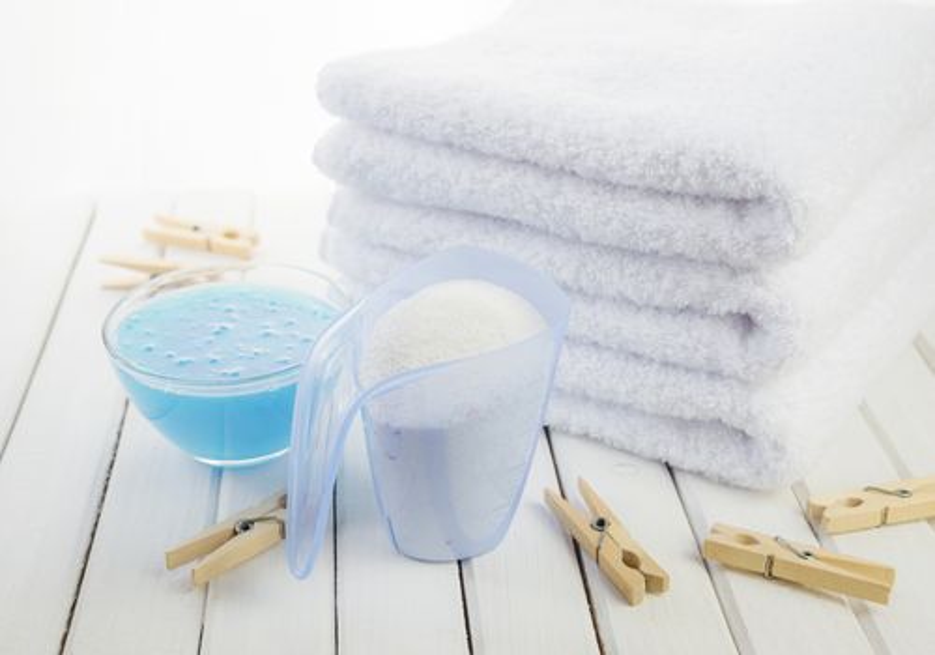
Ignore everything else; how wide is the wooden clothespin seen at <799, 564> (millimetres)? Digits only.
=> 14
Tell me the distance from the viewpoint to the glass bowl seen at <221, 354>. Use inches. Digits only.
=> 35
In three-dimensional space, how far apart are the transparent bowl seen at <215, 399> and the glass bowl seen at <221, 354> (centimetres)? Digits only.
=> 3
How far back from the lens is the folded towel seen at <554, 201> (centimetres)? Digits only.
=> 89
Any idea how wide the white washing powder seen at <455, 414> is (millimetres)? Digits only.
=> 65
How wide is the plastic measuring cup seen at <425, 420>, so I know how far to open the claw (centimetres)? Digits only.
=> 10
